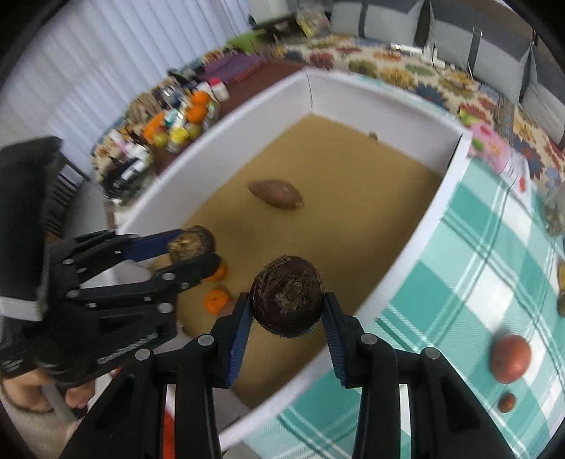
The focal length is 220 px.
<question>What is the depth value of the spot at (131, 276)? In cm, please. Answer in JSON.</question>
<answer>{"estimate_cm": 26.7}</answer>
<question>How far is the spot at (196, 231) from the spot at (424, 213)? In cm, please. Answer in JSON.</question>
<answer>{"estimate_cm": 28.9}</answer>
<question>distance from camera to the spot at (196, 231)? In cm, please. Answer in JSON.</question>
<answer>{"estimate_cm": 15.8}</answer>
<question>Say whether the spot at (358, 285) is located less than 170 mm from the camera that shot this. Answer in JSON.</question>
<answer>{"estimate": false}</answer>
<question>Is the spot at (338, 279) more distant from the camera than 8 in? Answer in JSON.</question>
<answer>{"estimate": true}</answer>
